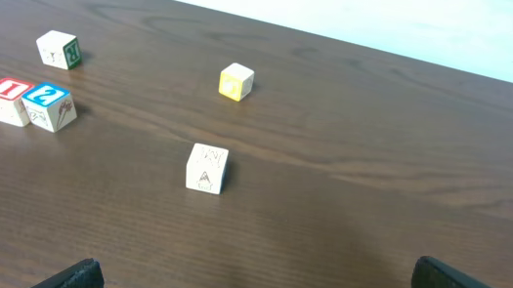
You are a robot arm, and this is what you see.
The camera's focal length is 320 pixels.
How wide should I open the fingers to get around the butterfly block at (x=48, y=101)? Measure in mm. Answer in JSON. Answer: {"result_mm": 41}
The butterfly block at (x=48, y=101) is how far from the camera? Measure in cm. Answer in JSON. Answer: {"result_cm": 28.6}
